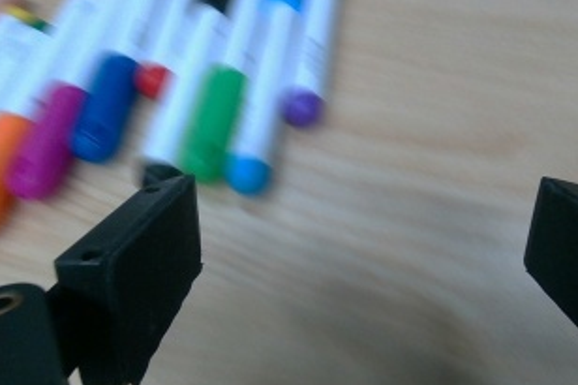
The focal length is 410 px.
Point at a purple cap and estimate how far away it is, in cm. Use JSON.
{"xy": [45, 156], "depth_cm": 14.5}
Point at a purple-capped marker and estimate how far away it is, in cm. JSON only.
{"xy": [306, 87], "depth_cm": 15.5}
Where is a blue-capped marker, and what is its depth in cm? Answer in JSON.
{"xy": [248, 171], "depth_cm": 13.8}
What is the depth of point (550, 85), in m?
0.167
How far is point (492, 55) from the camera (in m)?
0.177
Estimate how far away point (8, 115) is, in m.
0.155
